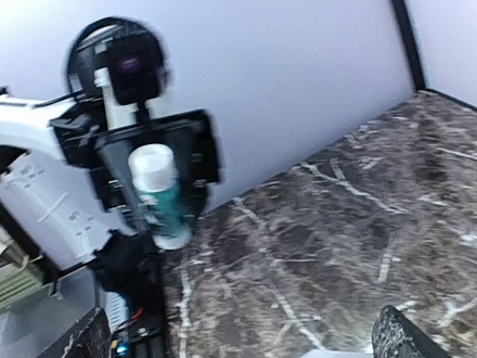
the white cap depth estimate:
19.8 cm
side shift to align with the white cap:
left 4.8 cm
